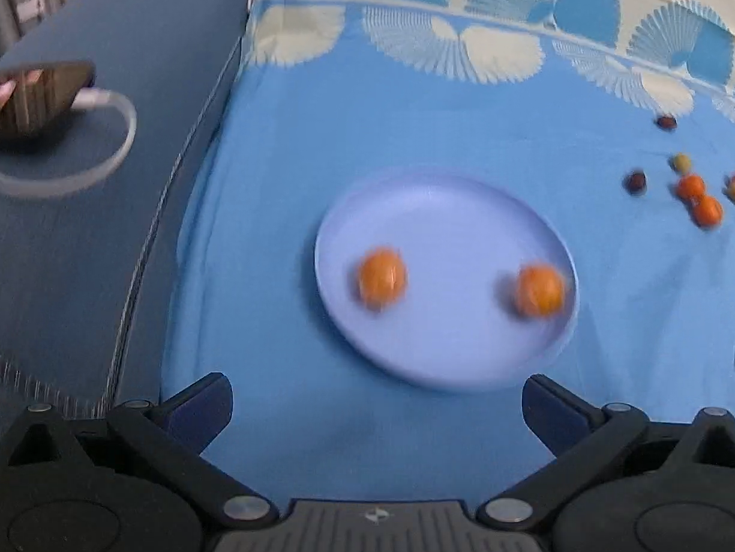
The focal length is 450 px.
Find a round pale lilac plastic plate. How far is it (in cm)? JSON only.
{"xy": [461, 235], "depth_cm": 36.4}
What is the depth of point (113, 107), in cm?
20.4
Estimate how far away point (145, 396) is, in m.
0.233
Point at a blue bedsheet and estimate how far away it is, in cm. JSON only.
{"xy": [671, 295], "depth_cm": 34.3}
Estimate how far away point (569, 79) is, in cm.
56.2
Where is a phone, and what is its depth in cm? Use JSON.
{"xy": [21, 110], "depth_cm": 17.9}
